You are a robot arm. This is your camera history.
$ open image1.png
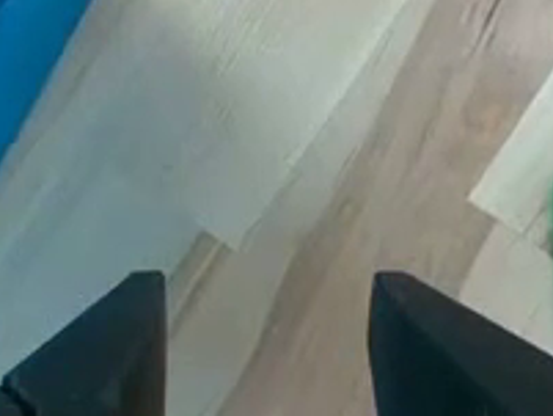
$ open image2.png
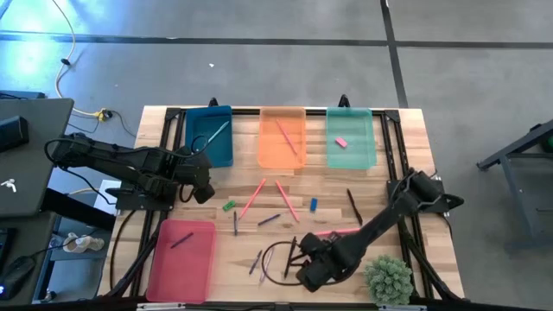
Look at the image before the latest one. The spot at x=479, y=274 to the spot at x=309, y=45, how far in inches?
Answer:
3 inches
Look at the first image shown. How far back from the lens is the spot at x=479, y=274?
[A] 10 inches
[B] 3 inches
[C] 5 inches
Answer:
A
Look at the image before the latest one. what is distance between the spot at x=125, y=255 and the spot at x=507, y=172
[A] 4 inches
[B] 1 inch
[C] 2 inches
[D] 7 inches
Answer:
A
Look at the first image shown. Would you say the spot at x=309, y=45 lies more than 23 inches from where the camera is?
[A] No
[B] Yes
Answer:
A
